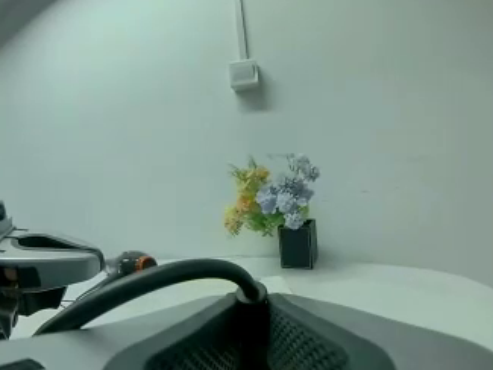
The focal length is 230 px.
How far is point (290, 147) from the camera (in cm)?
71.4
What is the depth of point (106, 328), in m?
0.064
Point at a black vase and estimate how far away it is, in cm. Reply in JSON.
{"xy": [298, 243], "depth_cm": 59.3}
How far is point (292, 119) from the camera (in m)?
0.711
